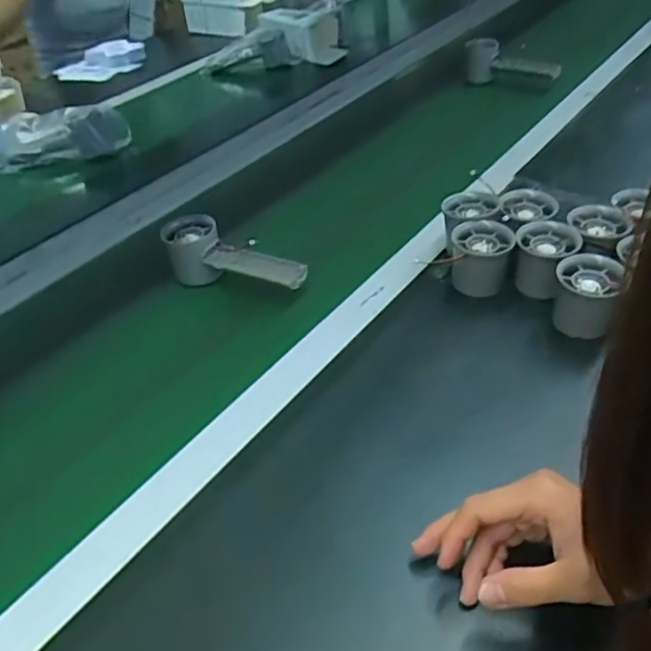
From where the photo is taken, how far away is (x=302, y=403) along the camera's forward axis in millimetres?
488

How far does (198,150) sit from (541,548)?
2.348 feet

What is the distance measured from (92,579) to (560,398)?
1.166 ft

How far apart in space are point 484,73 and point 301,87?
0.306m

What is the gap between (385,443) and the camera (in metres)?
0.455

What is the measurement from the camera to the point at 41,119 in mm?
997

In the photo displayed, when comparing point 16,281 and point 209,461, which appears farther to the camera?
point 16,281

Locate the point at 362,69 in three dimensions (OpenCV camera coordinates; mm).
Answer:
(69, -477, 1142)

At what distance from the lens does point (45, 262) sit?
0.717m

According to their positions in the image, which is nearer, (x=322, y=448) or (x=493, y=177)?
(x=322, y=448)

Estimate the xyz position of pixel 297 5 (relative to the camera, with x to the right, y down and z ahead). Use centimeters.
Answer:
(-6.0, -68.3, 130.6)

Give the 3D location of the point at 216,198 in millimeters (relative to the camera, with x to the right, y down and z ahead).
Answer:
(-147, -170, 822)

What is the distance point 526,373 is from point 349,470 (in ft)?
0.571

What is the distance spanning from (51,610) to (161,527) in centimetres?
7.9

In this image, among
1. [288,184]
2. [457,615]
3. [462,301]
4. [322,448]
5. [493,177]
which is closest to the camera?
[457,615]

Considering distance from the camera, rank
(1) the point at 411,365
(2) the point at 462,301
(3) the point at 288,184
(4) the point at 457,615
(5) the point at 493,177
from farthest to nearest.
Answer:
(3) the point at 288,184, (5) the point at 493,177, (2) the point at 462,301, (1) the point at 411,365, (4) the point at 457,615

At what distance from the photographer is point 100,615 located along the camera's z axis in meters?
0.370

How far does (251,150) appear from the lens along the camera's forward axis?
87.1 centimetres

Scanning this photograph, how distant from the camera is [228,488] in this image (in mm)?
425

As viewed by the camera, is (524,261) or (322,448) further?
(524,261)

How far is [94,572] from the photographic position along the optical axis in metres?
0.398

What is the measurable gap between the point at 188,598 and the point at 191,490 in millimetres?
82

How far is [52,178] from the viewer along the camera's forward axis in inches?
37.53
